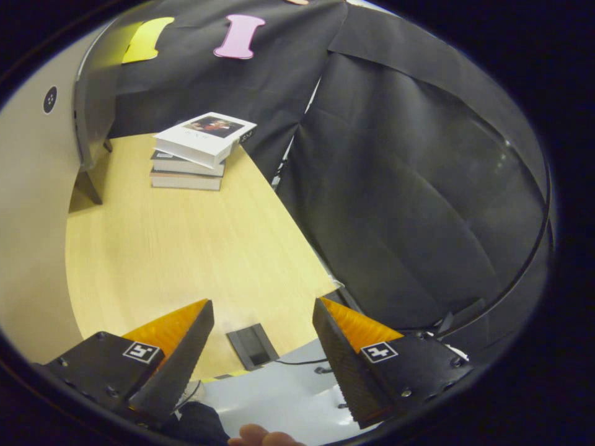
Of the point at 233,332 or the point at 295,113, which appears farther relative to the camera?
the point at 295,113

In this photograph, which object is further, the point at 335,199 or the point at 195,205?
the point at 335,199

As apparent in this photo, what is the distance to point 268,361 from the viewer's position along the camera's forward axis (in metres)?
0.201

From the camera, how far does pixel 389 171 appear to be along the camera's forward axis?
784 millimetres

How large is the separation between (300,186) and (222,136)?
2.694 feet

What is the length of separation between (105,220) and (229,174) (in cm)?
31.4

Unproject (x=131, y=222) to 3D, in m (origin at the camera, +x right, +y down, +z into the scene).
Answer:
(-0.295, -0.003, 0.266)

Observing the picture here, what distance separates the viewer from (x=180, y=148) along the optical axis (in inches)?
12.28

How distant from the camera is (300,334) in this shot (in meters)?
0.254

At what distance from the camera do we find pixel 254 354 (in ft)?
0.668

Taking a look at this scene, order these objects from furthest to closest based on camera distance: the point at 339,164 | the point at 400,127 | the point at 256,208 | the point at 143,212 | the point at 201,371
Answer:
the point at 339,164 → the point at 400,127 → the point at 256,208 → the point at 143,212 → the point at 201,371

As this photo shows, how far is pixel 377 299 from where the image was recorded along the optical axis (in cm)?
106.2

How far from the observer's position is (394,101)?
2.027ft

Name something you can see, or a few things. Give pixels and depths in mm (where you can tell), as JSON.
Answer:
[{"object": "small dark plate", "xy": [252, 345], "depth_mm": 211}, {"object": "door", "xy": [23, 217]}]

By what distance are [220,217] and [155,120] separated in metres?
0.558

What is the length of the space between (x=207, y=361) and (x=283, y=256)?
23.4 cm

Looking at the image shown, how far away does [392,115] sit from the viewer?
66.2cm

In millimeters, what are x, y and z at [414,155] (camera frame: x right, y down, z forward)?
(494, -310, 671)
